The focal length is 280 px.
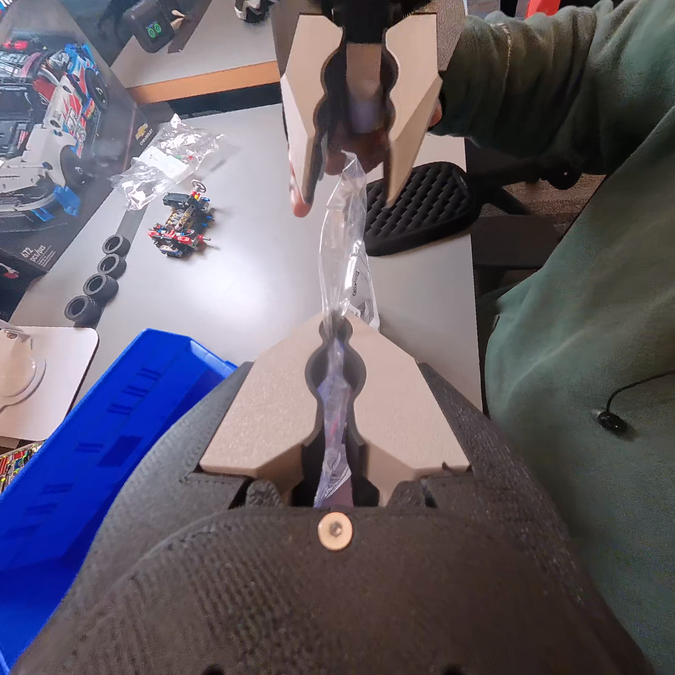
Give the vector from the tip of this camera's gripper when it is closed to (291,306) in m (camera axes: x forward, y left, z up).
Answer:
(0.241, 0.063, 0.029)

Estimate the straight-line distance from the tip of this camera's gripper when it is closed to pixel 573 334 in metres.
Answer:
0.218

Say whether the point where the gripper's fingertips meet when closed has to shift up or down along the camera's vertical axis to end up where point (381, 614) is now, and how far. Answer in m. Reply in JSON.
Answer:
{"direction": "down", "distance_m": 0.055}

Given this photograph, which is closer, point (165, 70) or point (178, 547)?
point (178, 547)

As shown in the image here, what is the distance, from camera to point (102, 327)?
447 mm

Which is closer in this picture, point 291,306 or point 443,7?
point 443,7

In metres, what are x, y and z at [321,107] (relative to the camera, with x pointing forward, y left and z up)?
(0.134, 0.008, 0.109)

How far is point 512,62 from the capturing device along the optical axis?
25.4 centimetres

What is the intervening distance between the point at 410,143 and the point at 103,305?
53.5 cm

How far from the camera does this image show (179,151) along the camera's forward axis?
0.547m

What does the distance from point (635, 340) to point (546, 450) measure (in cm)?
11.0

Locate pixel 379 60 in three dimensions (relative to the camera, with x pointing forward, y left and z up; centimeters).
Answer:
(16.7, -2.5, 16.3)

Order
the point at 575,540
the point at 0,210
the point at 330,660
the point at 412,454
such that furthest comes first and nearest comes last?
the point at 0,210, the point at 575,540, the point at 412,454, the point at 330,660

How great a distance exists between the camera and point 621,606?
187mm

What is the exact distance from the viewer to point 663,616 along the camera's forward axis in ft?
0.550

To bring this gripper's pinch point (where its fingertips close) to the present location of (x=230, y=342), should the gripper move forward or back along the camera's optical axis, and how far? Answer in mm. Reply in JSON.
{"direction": "forward", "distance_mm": 239}

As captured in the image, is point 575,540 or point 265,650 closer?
point 265,650

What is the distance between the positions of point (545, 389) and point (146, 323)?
51.4cm

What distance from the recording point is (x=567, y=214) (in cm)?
118.0

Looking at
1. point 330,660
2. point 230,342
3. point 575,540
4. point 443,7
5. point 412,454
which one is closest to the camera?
point 330,660

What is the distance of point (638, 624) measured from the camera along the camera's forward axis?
17.8 centimetres

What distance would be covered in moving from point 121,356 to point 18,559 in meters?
0.230

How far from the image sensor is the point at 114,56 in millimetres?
2282

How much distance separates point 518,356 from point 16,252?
76.9cm

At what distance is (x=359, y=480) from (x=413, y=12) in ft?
1.125

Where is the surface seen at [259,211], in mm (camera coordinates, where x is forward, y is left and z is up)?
(475, 131, 211)

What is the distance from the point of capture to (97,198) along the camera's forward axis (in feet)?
1.840
